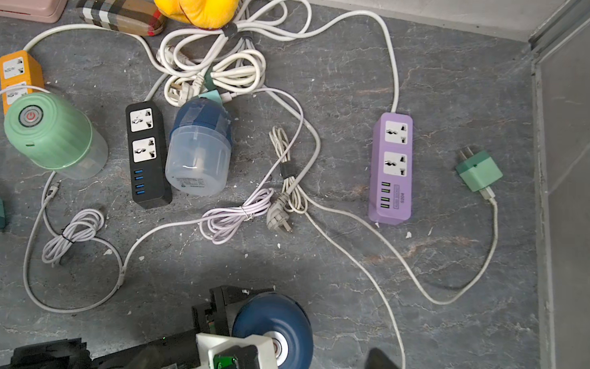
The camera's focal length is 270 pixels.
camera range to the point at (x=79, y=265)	35.6 cm
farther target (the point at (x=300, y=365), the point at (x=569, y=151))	the point at (x=569, y=151)
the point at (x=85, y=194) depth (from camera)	39.1 cm
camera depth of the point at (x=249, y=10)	53.3 cm
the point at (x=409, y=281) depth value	40.3 cm
